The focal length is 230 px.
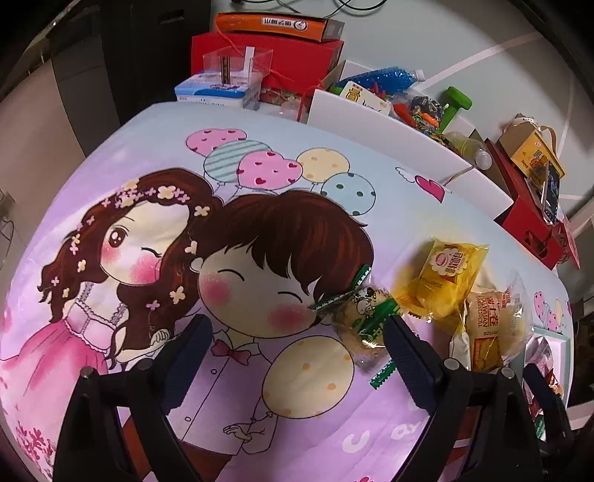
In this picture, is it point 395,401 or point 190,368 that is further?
point 395,401

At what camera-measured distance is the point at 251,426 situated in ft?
0.395

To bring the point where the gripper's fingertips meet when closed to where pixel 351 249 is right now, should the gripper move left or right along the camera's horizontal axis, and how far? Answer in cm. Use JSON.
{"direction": "right", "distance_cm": 4.8}

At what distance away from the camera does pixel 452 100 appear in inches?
14.27

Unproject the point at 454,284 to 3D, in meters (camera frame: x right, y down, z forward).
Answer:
(0.125, 0.023, 0.147)

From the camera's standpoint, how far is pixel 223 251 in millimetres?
172

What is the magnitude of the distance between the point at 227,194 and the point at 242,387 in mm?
161

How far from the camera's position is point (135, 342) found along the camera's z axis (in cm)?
12.9

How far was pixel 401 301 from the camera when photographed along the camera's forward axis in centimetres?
17.9

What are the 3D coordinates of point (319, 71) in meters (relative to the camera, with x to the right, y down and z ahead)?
(0.044, -0.344, 0.322)

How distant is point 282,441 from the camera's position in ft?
0.390

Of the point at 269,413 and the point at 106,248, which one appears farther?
the point at 106,248

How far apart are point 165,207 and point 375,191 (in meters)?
0.215

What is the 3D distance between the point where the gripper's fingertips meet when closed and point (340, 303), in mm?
48

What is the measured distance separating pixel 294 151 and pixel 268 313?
182 mm

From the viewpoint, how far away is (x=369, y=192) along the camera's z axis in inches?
9.18

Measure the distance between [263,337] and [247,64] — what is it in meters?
0.476

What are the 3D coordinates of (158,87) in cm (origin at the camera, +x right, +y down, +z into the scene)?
(-28.6, -34.9, 31.1)

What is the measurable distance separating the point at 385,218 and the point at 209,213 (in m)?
0.171

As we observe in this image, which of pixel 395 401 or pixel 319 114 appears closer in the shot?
pixel 395 401

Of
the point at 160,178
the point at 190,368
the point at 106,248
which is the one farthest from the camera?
the point at 160,178

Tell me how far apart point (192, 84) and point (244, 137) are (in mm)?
222

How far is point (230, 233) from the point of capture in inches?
7.08

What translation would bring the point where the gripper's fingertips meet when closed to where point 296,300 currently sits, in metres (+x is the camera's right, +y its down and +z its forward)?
(0.000, -0.002, 0.035)

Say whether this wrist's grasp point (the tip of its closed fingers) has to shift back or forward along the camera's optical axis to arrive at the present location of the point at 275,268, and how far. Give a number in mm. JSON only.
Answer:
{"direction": "forward", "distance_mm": 43}

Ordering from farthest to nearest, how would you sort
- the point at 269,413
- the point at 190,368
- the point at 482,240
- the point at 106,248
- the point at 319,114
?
the point at 319,114 → the point at 482,240 → the point at 106,248 → the point at 269,413 → the point at 190,368

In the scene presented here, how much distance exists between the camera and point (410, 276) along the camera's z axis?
0.644 ft
